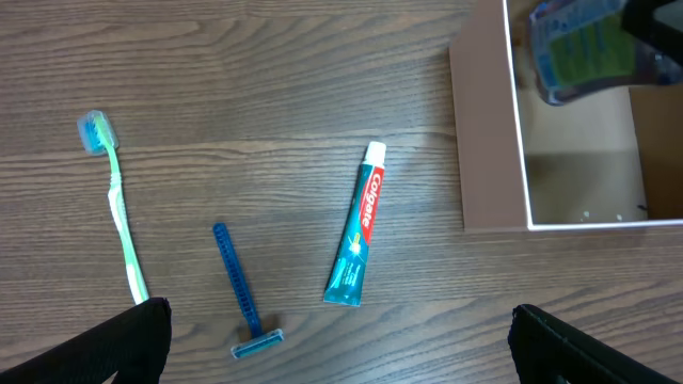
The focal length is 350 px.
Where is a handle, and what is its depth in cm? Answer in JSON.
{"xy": [221, 235], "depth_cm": 30.3}
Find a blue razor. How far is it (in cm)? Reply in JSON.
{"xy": [264, 340], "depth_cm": 28.5}
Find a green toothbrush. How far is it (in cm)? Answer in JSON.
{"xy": [98, 138], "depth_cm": 30.3}
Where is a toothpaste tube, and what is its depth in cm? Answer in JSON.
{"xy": [345, 284], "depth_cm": 30.1}
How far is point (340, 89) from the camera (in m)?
0.334
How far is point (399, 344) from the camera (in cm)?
30.8
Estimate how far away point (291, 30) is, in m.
0.339
